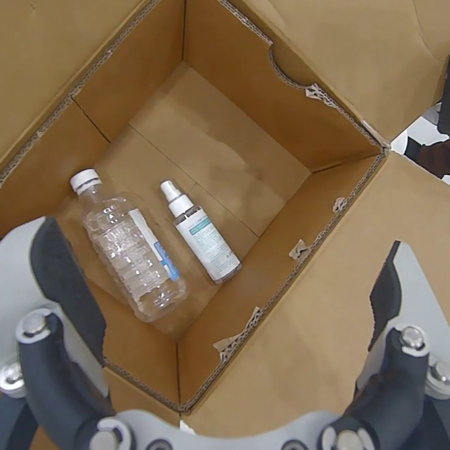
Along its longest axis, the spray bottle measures 0.140 meters.
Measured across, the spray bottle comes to 0.040 meters.
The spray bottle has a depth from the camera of 0.386 meters.
